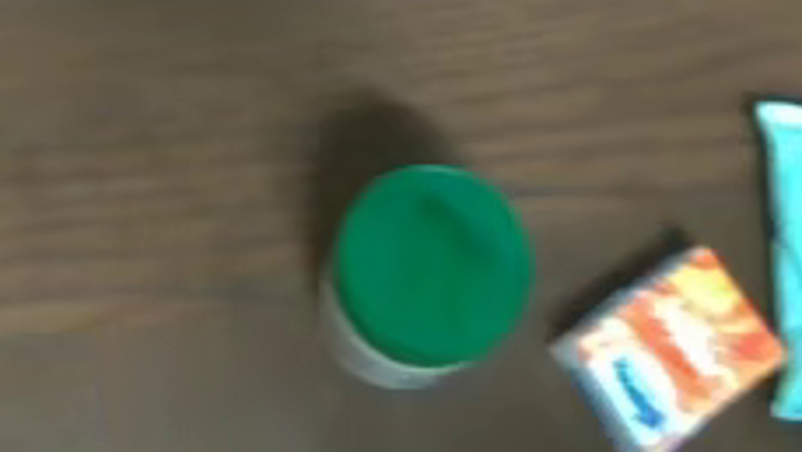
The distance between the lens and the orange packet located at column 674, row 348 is 43.3 centimetres.
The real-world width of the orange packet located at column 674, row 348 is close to 7.3 centimetres.
